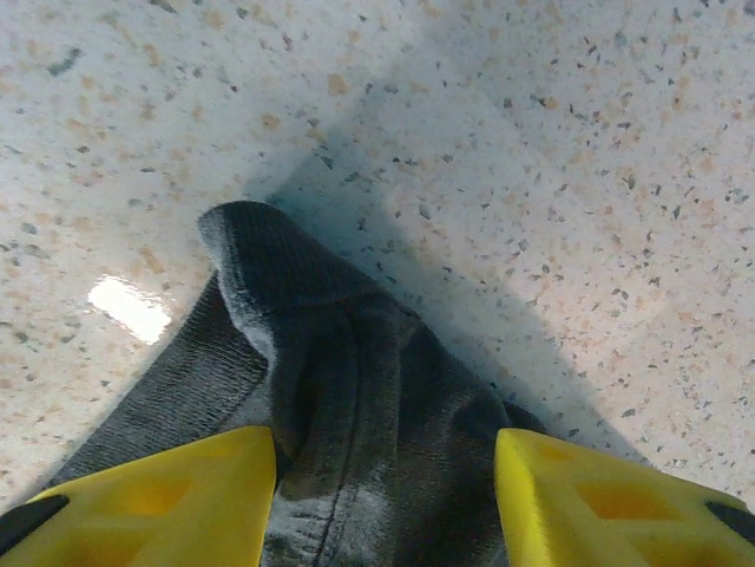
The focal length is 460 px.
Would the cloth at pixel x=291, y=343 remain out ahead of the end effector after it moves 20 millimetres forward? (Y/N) N
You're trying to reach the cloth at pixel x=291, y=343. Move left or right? left
